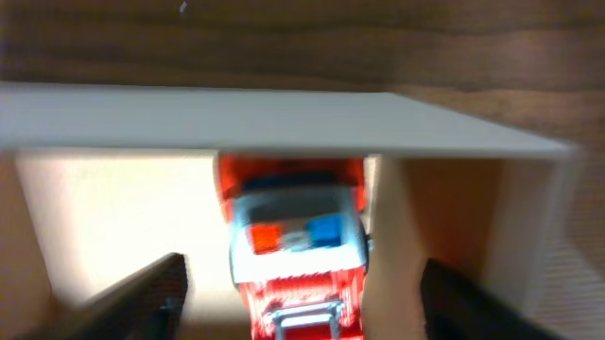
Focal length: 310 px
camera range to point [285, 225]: 9.6 centimetres
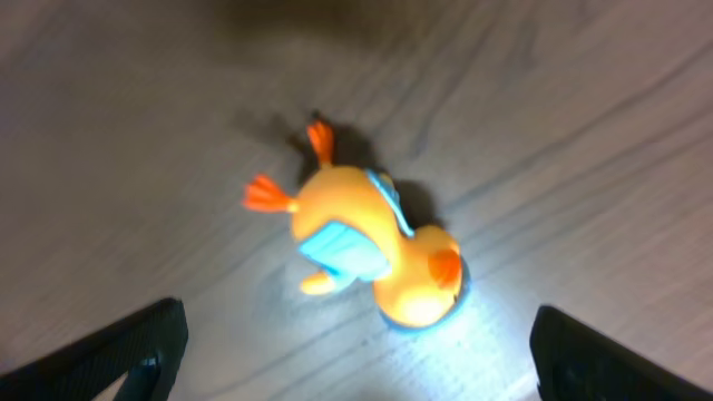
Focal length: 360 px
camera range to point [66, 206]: 20.7 centimetres
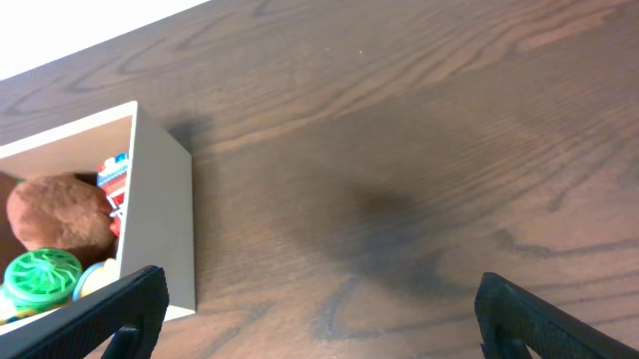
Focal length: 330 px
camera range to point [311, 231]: 31.6 centimetres
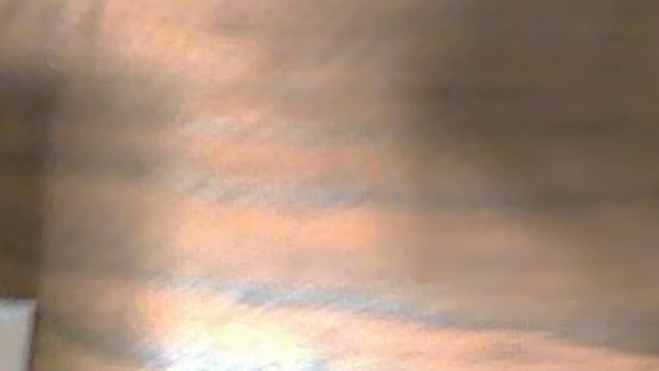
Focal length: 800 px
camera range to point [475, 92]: 20.1 centimetres
